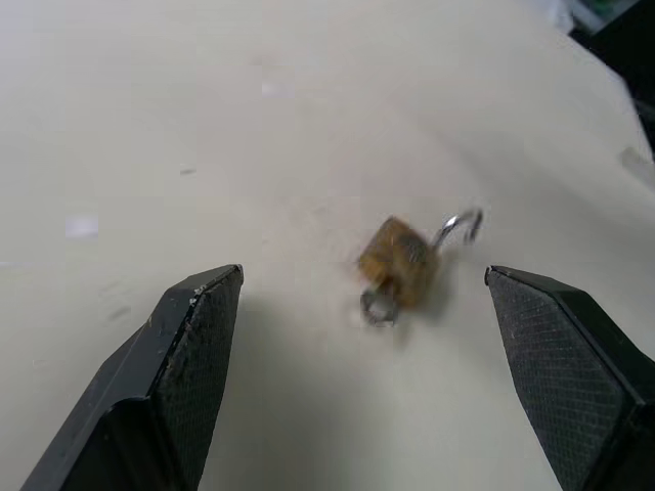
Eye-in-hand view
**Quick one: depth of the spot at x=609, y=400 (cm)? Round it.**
6

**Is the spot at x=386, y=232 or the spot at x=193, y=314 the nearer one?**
spot at x=193, y=314

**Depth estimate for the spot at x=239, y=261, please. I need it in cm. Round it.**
11

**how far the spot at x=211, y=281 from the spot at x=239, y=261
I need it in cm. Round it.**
3

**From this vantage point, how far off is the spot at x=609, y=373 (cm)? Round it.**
6

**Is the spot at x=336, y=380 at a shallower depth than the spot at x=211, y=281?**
No

